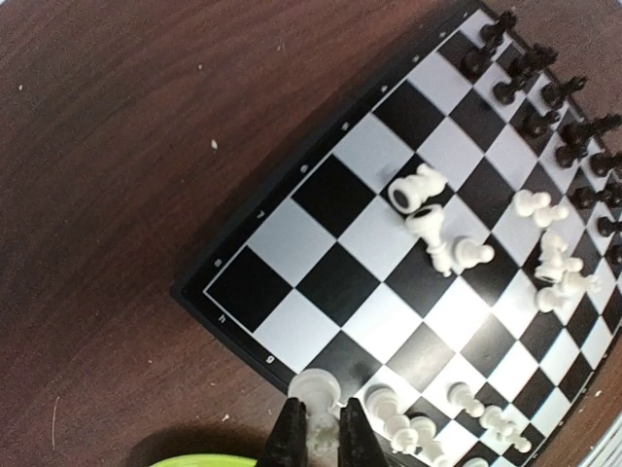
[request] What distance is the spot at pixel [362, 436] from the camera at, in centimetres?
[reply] Depth: 7.0 centimetres.
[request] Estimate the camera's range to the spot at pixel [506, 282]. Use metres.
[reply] Looks like 0.171 metres.
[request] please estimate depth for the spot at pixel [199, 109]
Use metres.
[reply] 0.172 metres from the camera.
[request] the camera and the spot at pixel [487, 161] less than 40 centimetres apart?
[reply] Yep.
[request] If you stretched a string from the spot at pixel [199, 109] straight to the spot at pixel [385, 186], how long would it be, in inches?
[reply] Around 4.5 inches.
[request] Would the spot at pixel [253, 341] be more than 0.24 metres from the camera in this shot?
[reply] Nope.
